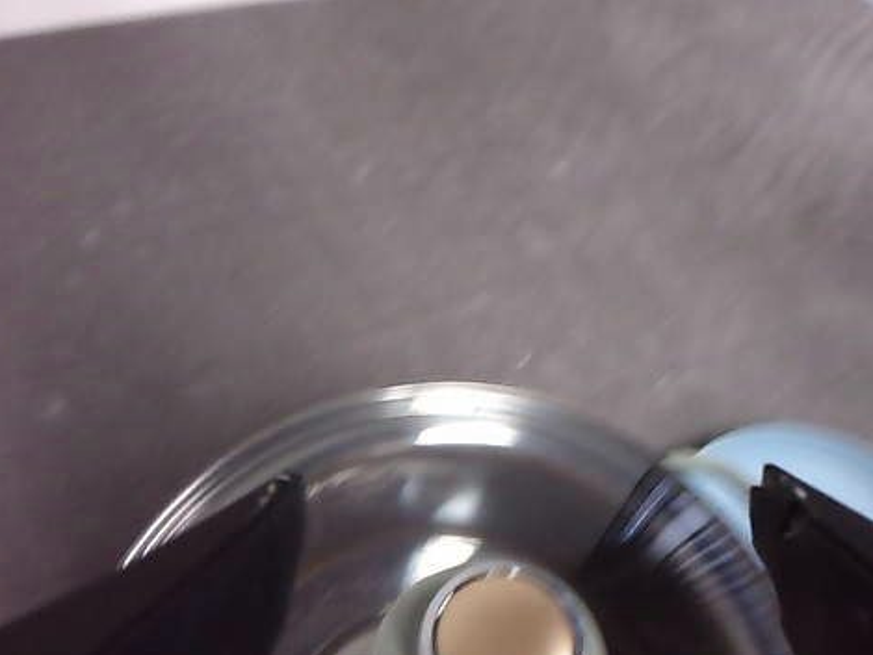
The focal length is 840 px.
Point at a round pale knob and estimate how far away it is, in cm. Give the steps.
Position in the image: (506, 648)
Edge pixels: (433, 645), (576, 645)
Apparent size = 576 − 433 = 143 px
Real size ≈ 4.0 cm
Depth = focal length × real size ÷ apparent size = 840 × 4.0 ÷ 143 = 23.5 cm
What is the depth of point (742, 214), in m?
0.669
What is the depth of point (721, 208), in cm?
67.0
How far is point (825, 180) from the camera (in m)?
0.720
